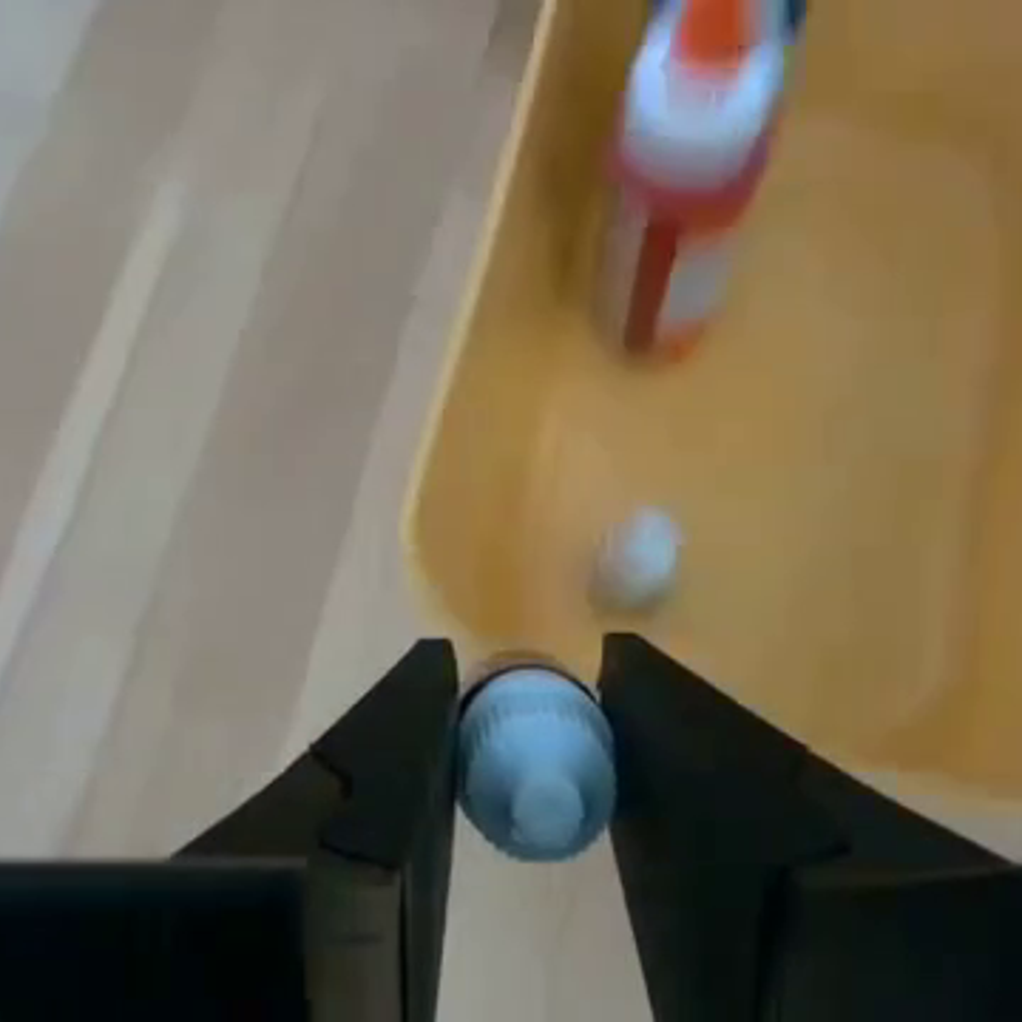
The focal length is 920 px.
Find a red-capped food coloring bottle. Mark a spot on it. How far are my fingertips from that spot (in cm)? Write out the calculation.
Where the fingertips would meet: pixel (536, 680), depth: about 11.0 cm
Red-capped food coloring bottle: pixel (705, 83), depth: about 16.9 cm
Forward = object depth - fingertip depth = 16.9 - 11.0 = 5.9 cm
Right of the fingertips: about 3.7 cm
Down from the fingertips: about -10.0 cm
Distance = sqrt(forward^2 + right^2 + down^2) = sqrt(5.9^2 + 3.7^2 + (-10.0)^2) = 12.2 cm
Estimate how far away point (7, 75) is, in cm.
31.5
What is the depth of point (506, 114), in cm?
29.3
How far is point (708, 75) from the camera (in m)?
0.168
